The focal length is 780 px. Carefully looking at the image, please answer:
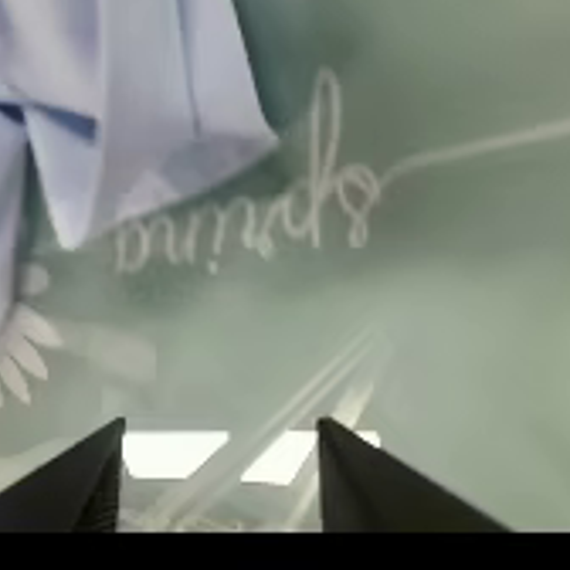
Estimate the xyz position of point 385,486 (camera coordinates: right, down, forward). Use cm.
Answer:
(1.9, 3.9, 15.3)

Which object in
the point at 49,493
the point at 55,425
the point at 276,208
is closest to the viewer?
the point at 49,493

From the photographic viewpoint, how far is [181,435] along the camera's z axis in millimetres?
280

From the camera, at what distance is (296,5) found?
0.190 meters

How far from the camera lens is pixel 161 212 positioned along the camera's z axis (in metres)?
0.239

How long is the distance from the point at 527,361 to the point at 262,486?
11.0cm

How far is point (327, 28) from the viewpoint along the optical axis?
7.44 inches

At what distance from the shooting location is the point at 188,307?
251 mm

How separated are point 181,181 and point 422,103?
0.252 ft

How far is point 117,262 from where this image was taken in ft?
0.849

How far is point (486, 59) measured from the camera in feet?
0.573

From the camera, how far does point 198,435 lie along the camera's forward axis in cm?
27.5

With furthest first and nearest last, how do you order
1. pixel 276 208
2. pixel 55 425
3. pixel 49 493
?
pixel 55 425 > pixel 276 208 > pixel 49 493

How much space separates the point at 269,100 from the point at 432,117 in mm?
44

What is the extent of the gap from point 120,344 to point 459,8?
6.39 inches

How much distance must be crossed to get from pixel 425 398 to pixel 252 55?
104 mm

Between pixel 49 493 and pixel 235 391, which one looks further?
pixel 235 391

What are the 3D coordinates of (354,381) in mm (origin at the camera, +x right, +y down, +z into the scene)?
(20, 28, 230)

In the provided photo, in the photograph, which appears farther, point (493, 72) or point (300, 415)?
point (300, 415)

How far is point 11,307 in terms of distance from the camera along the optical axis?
0.972 feet

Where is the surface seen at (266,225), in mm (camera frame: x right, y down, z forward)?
(-5, -17, 222)

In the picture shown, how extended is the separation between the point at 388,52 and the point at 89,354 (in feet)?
0.531
